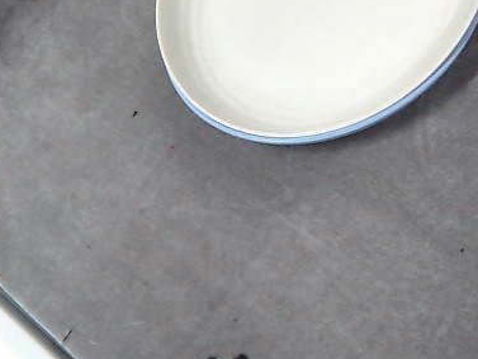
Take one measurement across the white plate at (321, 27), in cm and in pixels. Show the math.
Real size ≈ 18.7 cm
Edges: (157, 39), (467, 39)
Size in the image = 467 − 157 = 310 px
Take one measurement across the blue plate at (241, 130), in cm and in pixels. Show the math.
Real size ≈ 18.7 cm
Edges: (157, 39), (468, 39)
Size in the image = 468 − 157 = 311 px
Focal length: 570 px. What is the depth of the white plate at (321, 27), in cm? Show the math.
Distance = focal length × real size ÷ size in the image = 570 × 18.7 ÷ 310 = 34.4 cm
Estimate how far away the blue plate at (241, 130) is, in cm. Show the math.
Distance = focal length × real size ÷ size in the image = 570 × 18.7 ÷ 311 = 34.3 cm
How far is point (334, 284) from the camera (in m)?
0.314
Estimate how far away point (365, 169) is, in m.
0.328
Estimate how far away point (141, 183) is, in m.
0.381
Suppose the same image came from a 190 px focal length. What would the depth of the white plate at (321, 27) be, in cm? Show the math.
Distance = focal length × real size ÷ size in the image = 190 × 18.7 ÷ 310 = 11.5 cm
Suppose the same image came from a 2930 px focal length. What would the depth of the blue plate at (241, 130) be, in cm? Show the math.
Distance = focal length × real size ÷ size in the image = 2930 × 18.7 ÷ 311 = 176.2 cm
